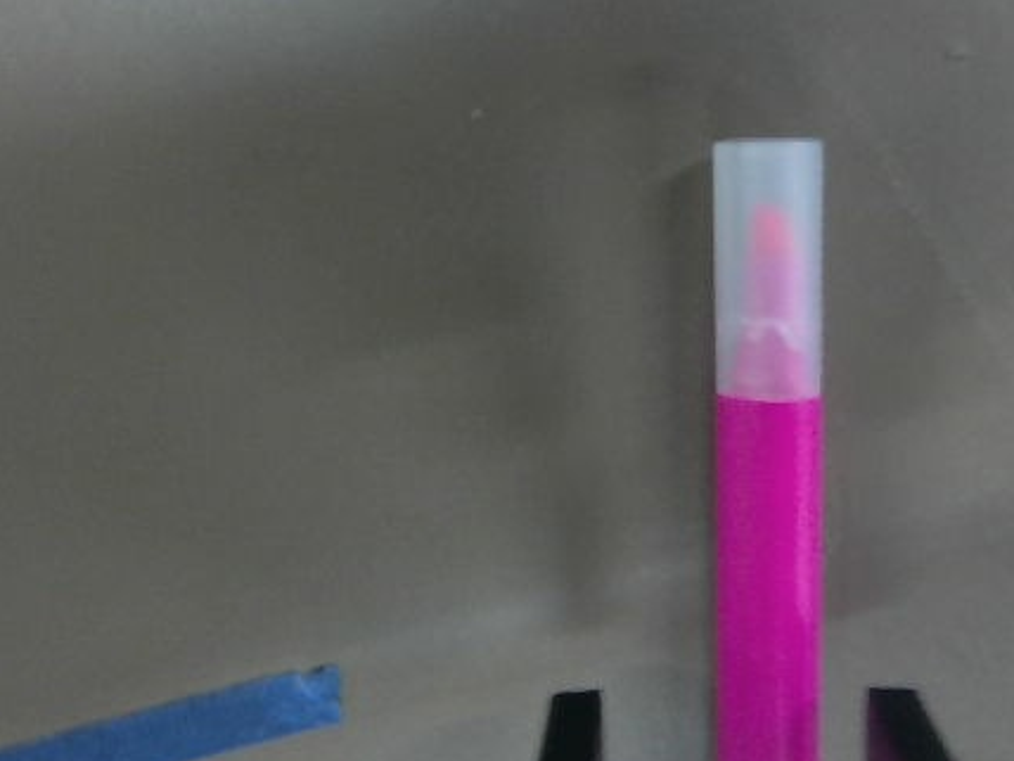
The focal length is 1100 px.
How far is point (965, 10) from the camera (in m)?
0.164
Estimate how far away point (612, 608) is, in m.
0.176
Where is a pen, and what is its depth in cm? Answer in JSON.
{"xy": [766, 176], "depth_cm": 15.7}
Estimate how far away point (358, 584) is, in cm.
17.4
